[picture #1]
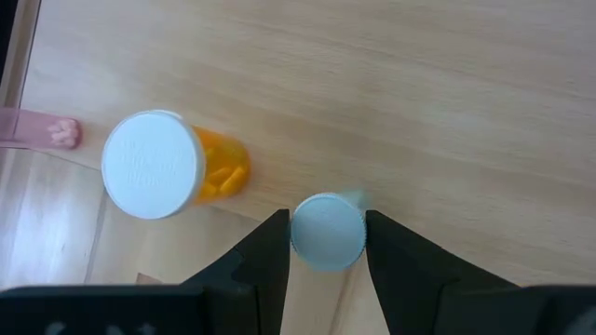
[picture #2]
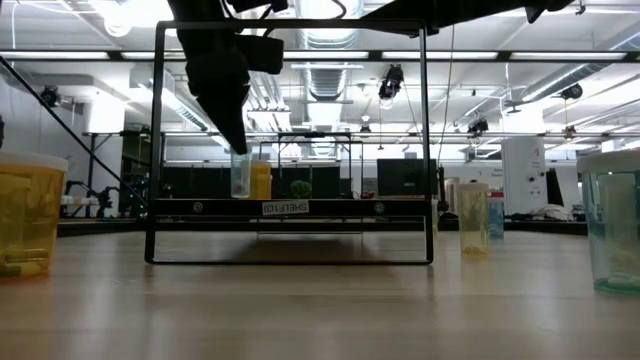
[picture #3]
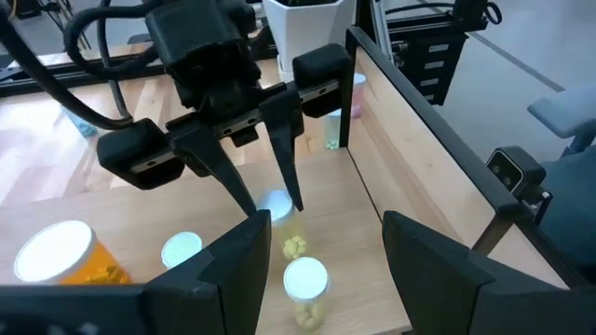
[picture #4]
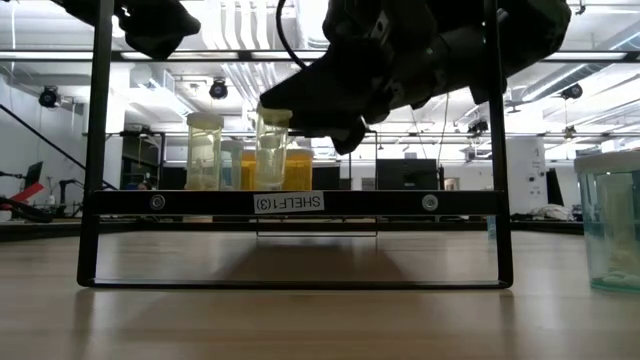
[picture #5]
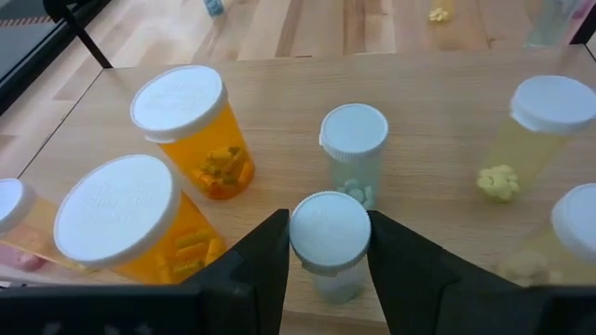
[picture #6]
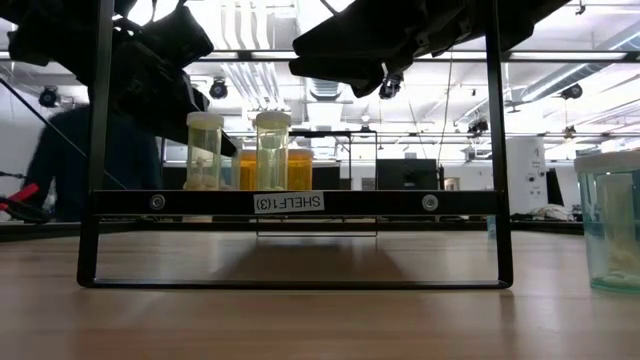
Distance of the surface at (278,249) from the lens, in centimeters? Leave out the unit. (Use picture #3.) 26.1
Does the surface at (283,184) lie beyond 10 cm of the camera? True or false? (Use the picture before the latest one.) True.
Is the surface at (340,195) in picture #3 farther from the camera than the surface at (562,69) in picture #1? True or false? True.
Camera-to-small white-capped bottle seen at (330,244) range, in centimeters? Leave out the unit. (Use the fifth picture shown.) 9.4
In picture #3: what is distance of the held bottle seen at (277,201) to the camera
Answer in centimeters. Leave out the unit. 20.4
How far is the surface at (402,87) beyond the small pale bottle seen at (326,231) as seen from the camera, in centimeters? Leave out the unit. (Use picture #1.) 6.2
